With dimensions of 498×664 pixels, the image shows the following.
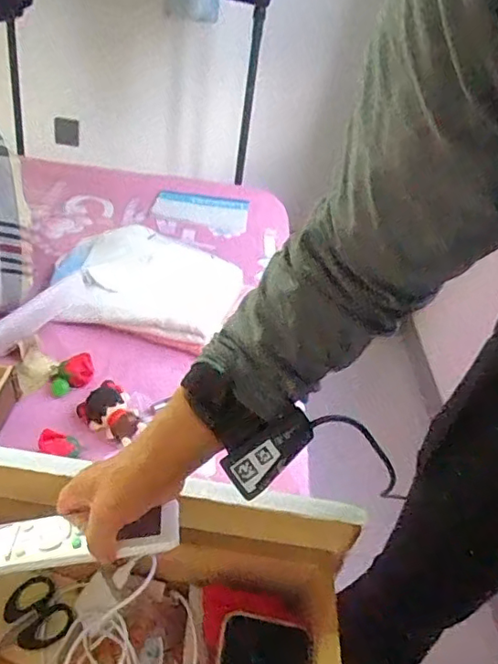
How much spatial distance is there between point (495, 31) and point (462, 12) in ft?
0.04

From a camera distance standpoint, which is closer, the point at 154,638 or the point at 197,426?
the point at 197,426

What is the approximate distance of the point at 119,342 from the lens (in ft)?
2.67

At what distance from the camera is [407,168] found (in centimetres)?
27.8

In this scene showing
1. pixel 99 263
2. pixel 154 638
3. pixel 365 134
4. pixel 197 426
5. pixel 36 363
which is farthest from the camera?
pixel 99 263

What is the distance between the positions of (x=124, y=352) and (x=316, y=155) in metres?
1.51

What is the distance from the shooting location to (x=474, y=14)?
0.692 feet

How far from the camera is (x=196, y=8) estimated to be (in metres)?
1.42

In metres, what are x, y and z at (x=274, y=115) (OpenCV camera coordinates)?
(0.061, -0.672, 1.890)

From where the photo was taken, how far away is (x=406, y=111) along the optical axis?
261mm

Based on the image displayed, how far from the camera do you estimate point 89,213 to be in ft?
3.76

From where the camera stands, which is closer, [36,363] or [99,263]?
[36,363]

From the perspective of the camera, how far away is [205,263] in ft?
3.25

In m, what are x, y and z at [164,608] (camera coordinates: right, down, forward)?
(-0.079, 0.257, 0.480)

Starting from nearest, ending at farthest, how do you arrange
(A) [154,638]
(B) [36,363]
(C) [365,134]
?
(C) [365,134] → (A) [154,638] → (B) [36,363]

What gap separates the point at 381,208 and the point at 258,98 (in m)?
1.58

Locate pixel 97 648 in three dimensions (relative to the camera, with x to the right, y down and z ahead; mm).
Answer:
(-135, 281, 448)

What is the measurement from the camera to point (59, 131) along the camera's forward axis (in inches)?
76.40

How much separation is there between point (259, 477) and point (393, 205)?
0.628ft

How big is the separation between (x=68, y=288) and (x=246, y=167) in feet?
3.88

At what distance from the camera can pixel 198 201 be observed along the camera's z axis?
1.28m

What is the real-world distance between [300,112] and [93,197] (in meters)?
1.00
